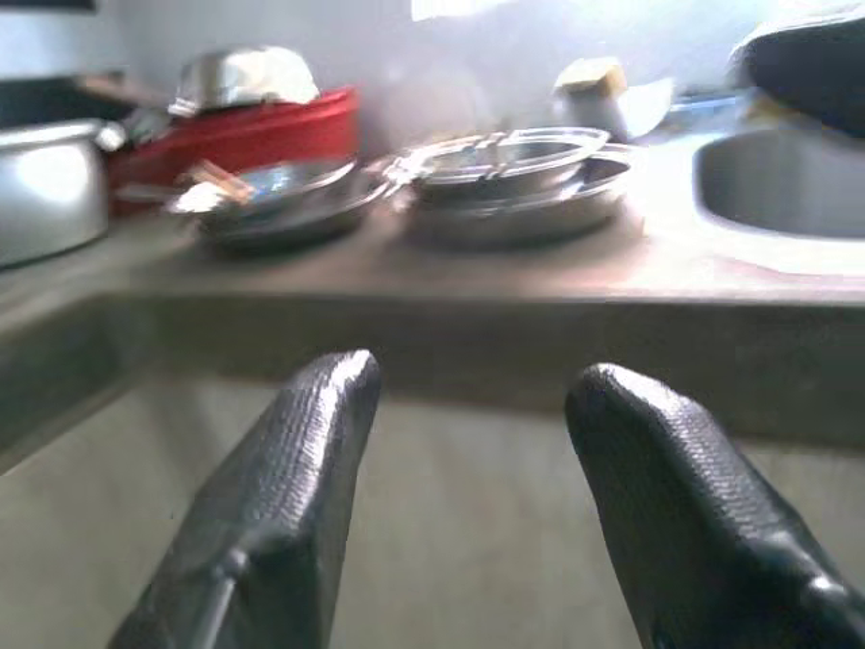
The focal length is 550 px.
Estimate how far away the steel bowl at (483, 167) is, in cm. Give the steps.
Real size ≈ 12.0 cm
Edge pixels: (416, 177), (593, 153)
Size in pixels = √((593 - 416)² + (177 - 153)²) = 179 px
Distance = focal length × real size / size in pixels = 550 × 12.0 / 179 = 36.9 cm
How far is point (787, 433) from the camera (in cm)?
27.2
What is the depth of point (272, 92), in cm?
70.7
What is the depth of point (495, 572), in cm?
44.7
